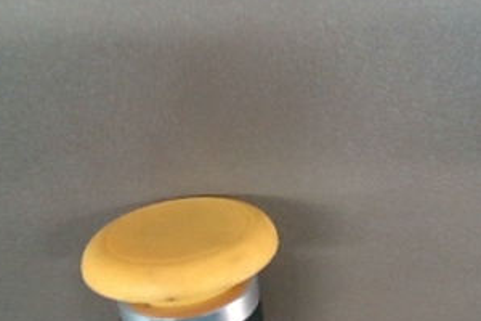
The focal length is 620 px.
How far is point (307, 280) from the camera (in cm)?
14.4
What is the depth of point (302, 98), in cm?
13.0
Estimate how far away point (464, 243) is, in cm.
14.2
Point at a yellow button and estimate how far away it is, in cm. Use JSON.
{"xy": [173, 254], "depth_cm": 11.7}
